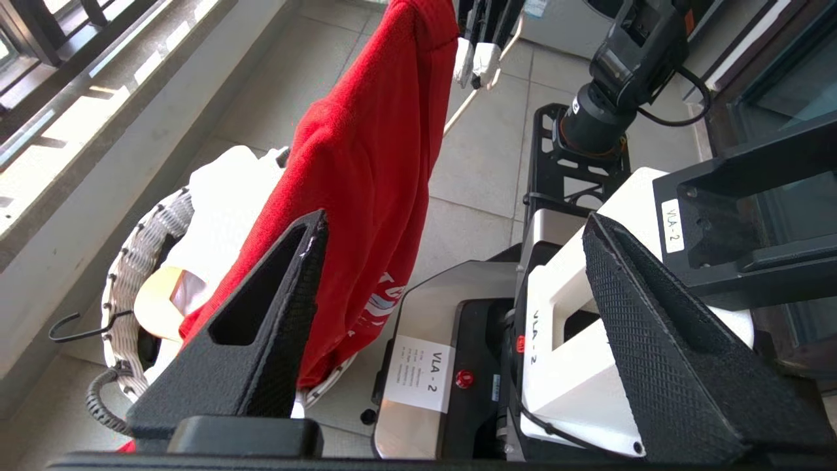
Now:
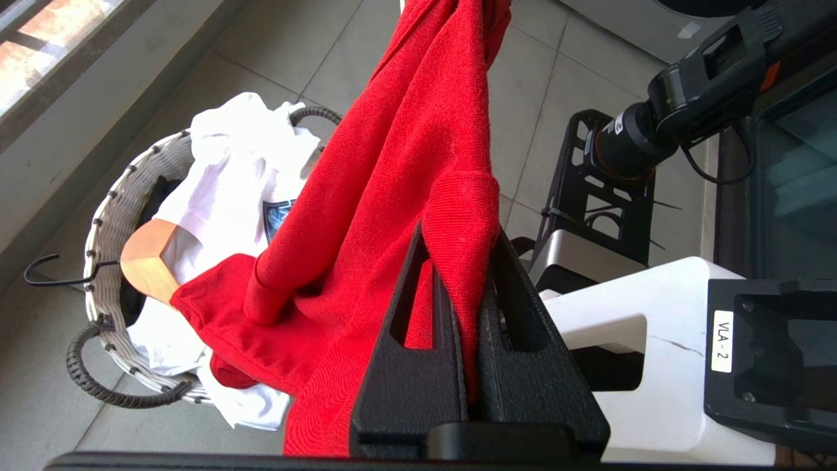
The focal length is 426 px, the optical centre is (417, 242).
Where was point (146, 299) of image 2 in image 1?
[161, 344]
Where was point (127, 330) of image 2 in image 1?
[144, 374]
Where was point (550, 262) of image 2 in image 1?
[536, 240]
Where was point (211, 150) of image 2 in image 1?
[208, 204]
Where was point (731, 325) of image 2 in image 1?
[677, 210]
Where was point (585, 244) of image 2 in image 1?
[568, 218]
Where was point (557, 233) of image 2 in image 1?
[538, 212]
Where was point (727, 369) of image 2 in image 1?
[680, 247]
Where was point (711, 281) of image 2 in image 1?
[655, 180]
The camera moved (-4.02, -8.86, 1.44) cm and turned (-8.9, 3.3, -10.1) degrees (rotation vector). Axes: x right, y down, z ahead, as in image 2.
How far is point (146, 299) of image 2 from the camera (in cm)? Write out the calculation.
In image 1: (161, 344)
Lens distortion: small
Without the rotation = (161, 344) rotated by (8.9, -3.3, 10.1) degrees = (123, 230)
Shift in y = 230 - 299 = -69 px
Pixels from centre = 230 - 242 = -12 px
Depth = (focal length * move down - pixels from centre * move ahead) / shift = (426 * (-8.86) - (-12) * 1.44) / (-69) = (-3774.36 - (-17.28)) / (-69) = -3757.08 / (-69) = 54.5 cm
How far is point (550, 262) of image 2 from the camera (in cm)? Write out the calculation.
In image 1: (536, 240)
Lens distortion: small
Without the rotation = (536, 240) rotated by (8.9, -3.3, 10.1) degrees = (515, 193)
Shift in y = 193 - 262 = -69 px
Pixels from centre = 193 - 242 = -49 px
Depth = (focal length * move down - pixels from centre * move ahead) / shift = (426 * (-8.86) - (-49) * 1.44) / (-69) = (-3774.36 - (-70.56)) / (-69) = -3703.8 / (-69) = 53.7 cm
